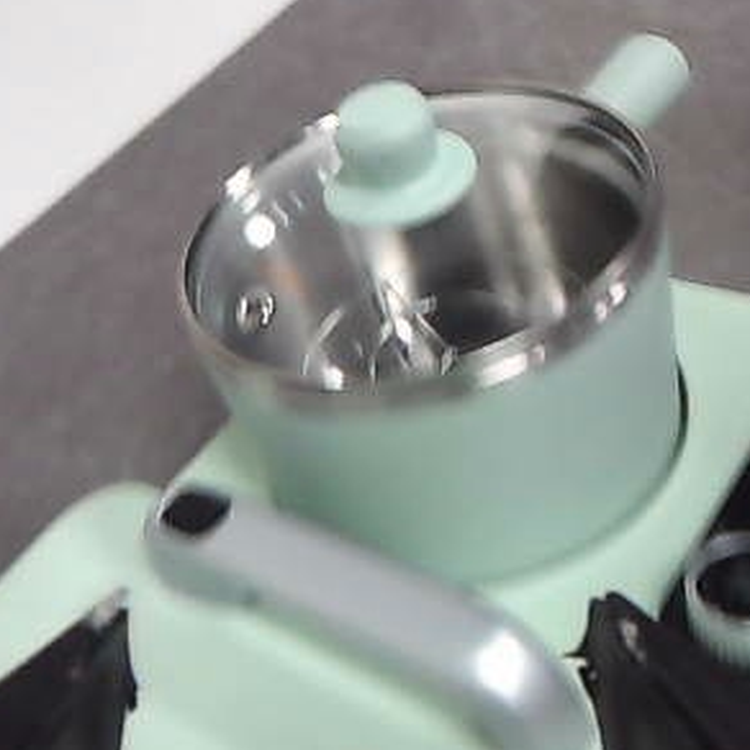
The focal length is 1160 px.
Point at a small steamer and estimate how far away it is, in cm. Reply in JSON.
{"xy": [484, 422], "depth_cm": 32.8}
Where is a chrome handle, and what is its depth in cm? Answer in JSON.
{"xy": [381, 627], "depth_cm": 29.2}
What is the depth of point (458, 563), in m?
0.367
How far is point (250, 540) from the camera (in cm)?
32.7
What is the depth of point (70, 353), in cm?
63.3
